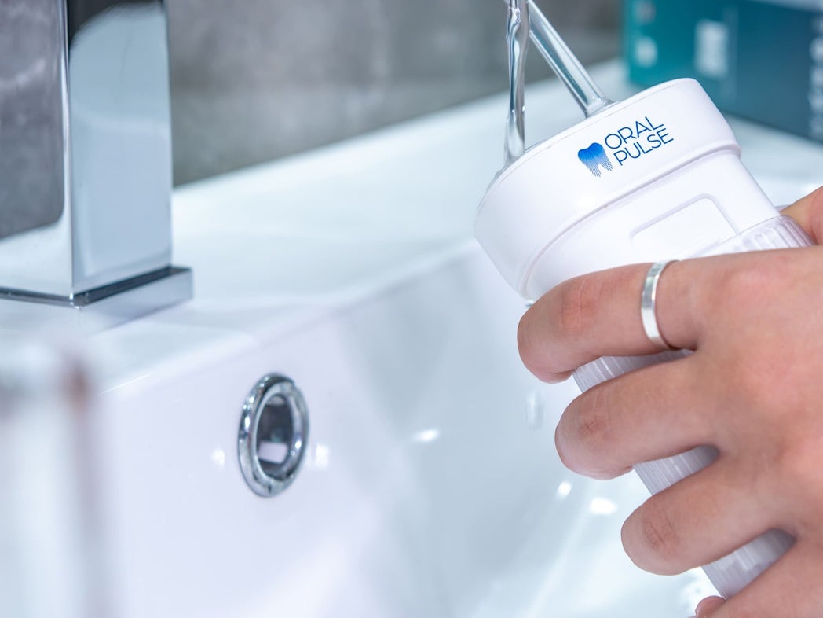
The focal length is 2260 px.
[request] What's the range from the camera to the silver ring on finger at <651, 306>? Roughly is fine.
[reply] 48 centimetres
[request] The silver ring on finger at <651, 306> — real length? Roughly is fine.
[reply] 2 centimetres
